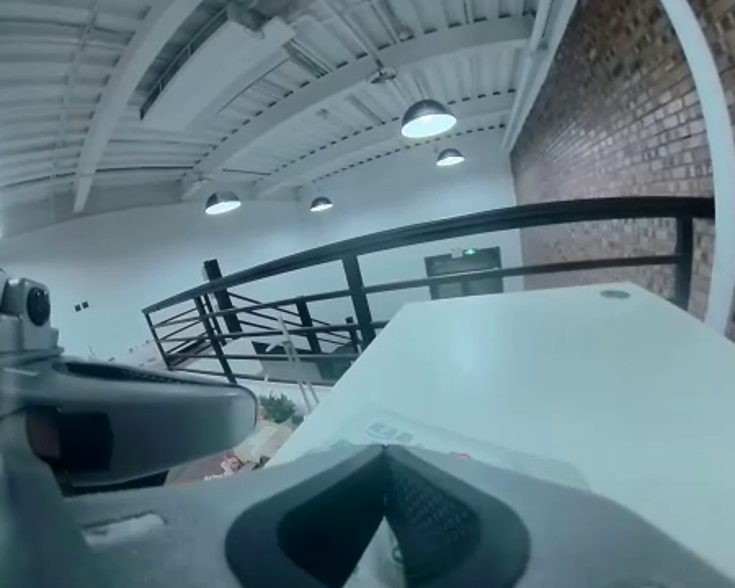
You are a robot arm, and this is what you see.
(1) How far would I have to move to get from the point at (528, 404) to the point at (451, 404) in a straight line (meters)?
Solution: I get 0.081 m.
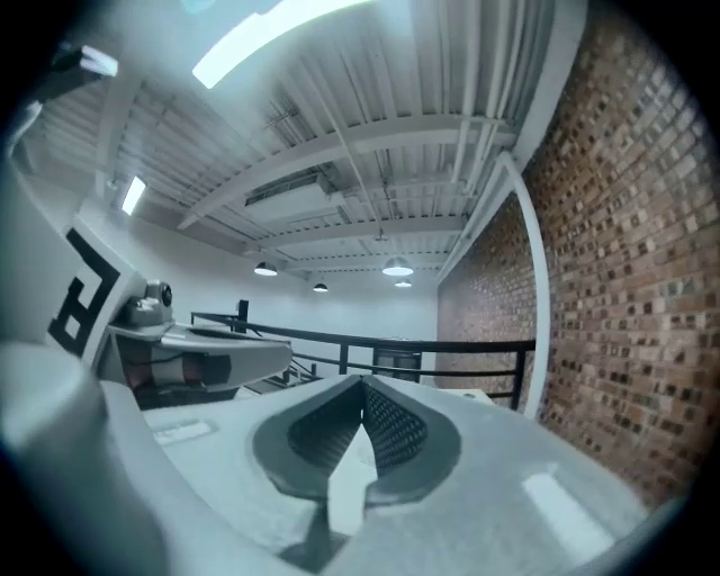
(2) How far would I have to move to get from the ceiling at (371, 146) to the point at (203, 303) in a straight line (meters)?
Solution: I get 4.739 m.
